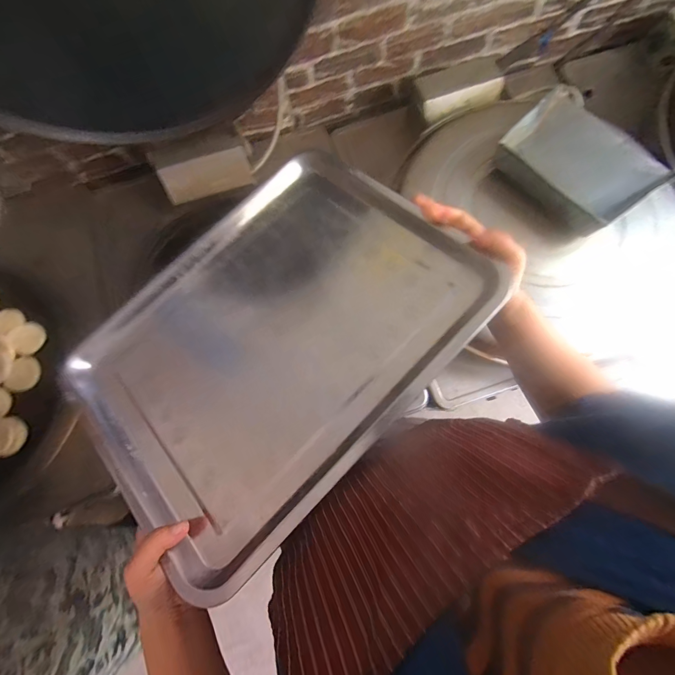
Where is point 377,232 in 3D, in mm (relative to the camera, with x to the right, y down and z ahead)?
(48, -126, 375)

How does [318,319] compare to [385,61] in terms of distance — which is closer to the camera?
[318,319]

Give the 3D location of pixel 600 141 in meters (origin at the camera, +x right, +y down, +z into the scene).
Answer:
(0.526, -0.392, 0.621)

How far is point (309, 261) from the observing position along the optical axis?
38.7cm

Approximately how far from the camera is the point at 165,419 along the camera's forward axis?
1.139 ft

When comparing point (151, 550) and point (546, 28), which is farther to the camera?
point (546, 28)

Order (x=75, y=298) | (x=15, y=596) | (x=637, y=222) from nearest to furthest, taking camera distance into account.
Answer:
1. (x=15, y=596)
2. (x=637, y=222)
3. (x=75, y=298)

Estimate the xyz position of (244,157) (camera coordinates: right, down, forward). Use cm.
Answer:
(-22.0, -42.6, 73.7)

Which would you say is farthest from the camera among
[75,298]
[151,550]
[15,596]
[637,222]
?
[75,298]

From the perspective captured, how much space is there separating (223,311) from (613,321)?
3.032 feet

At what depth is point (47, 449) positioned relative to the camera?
68.7 cm

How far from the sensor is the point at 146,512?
0.300 m

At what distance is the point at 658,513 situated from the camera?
0.517ft

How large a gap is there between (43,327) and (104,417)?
0.524 metres

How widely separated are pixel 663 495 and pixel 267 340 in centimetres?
33.2

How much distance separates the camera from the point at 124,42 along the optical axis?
0.701 m

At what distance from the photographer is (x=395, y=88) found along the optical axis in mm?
818

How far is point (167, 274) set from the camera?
40.4cm

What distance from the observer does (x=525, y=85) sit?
0.840 m

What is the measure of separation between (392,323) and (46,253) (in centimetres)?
86.4

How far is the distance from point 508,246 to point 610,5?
94.9cm

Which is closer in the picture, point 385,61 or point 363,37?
point 363,37

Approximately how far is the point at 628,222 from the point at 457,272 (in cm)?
56.6
